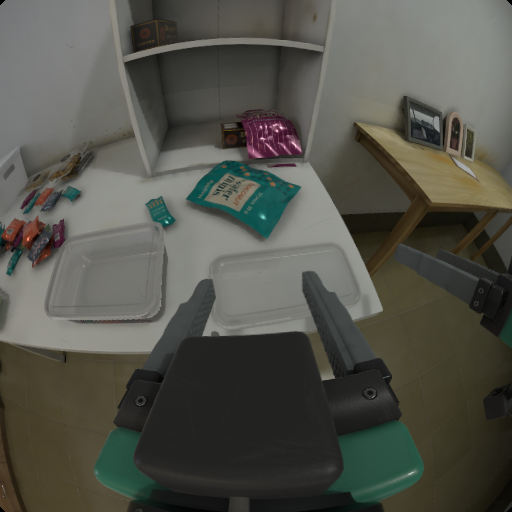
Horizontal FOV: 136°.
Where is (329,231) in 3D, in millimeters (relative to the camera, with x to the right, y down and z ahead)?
(136, -45, 384)

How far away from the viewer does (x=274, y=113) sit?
0.467m

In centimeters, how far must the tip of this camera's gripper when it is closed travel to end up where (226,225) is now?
23.3

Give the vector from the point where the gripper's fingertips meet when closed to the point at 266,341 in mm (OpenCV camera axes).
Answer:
(1, -4, -122)

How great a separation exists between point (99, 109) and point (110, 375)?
46.30 inches

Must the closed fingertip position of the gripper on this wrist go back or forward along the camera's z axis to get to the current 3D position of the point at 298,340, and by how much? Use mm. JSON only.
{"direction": "back", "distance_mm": 123}

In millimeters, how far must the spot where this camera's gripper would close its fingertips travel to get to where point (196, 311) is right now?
60

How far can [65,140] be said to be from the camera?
503 mm

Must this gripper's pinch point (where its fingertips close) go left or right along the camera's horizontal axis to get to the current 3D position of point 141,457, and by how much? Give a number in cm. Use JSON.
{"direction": "left", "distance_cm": 1.8}

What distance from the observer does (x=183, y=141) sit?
0.538 meters

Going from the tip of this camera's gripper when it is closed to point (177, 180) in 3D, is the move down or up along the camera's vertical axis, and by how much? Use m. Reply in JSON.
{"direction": "up", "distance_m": 0.196}

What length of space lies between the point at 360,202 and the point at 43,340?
140.5 centimetres

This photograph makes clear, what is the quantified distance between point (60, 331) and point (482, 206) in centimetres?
128.6

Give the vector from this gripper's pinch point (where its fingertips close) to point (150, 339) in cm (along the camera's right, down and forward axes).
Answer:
(-15.0, 9.5, 9.6)

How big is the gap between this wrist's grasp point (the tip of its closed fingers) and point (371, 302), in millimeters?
237

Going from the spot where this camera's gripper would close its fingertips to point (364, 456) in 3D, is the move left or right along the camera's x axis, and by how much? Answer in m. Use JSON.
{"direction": "right", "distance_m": 0.022}

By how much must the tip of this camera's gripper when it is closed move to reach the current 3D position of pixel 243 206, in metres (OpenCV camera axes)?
(-0.024, -0.110, 0.208)

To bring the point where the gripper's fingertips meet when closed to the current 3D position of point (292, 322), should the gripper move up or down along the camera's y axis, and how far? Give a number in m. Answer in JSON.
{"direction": "down", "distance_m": 0.070}

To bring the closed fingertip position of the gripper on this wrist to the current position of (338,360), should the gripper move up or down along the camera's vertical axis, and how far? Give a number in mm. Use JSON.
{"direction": "down", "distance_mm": 21}

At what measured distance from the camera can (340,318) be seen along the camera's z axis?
3.90 inches
